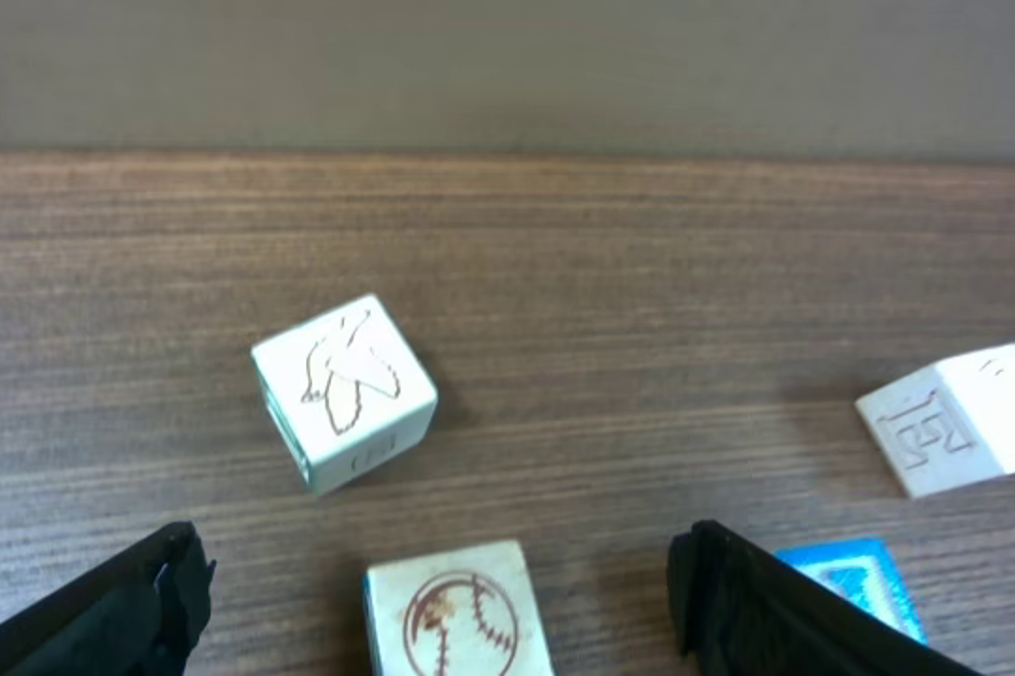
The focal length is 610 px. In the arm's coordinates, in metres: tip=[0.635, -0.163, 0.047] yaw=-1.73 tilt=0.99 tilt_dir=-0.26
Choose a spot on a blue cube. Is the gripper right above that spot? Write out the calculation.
Blue cube: pixel (854, 575)
Where the gripper would land: (424, 578)
Error right in the picture ~ 0.090 m
Error up in the picture ~ 0.002 m
Picture right, in the arm's axes = (cos(yaw), sin(yaw)) = (cos(-1.73), sin(-1.73)) = (-0.159, -0.987)
Picture up, in the arm's axes = (-sin(yaw), cos(yaw)) = (0.987, -0.159)
Move = error right * picture right + error up * picture up = 0.090 * (-0.159, -0.987) + 0.002 * (0.987, -0.159) = (-0.012, -0.089) m
New position = tip + move = (0.635, -0.163) + (-0.012, -0.089) = (0.623, -0.252) m
Length of the move = sqrt((-0.012)**2 + (-0.089)**2) = 0.090 m
Lined up (within 0.02 m)? 0.090 >= 0.02, so no
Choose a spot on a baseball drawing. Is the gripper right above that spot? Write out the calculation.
Baseball drawing: pixel (452, 614)
Where the gripper would land: (424, 578)
Error right in the picture ~ 0.005 m
Error up in the picture ~ -0.006 m
Picture right, in the arm's axes = (cos(yaw), sin(yaw)) = (cos(-1.73), sin(-1.73)) = (-0.159, -0.987)
Picture up, in the arm's axes = (-sin(yaw), cos(yaw)) = (0.987, -0.159)
Move = error right * picture right + error up * picture up = 0.005 * (-0.159, -0.987) + (-0.006) * (0.987, -0.159) = (-0.007, -0.004) m
New position = tip + move = (0.635, -0.163) + (-0.007, -0.004) = (0.628, -0.167) m
Length of the move = sqrt((-0.007)**2 + (-0.004)**2) = 0.008 m
Lined up (within 0.02 m)? 0.008 < 0.02, so yes
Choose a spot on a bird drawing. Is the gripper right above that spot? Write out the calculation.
Bird drawing: pixel (346, 391)
Where the gripper would land: (424, 578)
Error right in the picture ~ -0.018 m
Error up in the picture ~ 0.037 m
Picture right, in the arm's axes = (cos(yaw), sin(yaw)) = (cos(-1.73), sin(-1.73)) = (-0.159, -0.987)
Picture up, in the arm's axes = (-sin(yaw), cos(yaw)) = (0.987, -0.159)
Move = error right * picture right + error up * picture up = -0.018 * (-0.159, -0.987) + 0.037 * (0.987, -0.159) = (0.039, 0.012) m
New position = tip + move = (0.635, -0.163) + (0.039, 0.012) = (0.674, -0.151) m
Length of the move = sqrt(0.039**2 + 0.012**2) = 0.041 m
Lined up (within 0.02 m)? 0.041 >= 0.02, so no
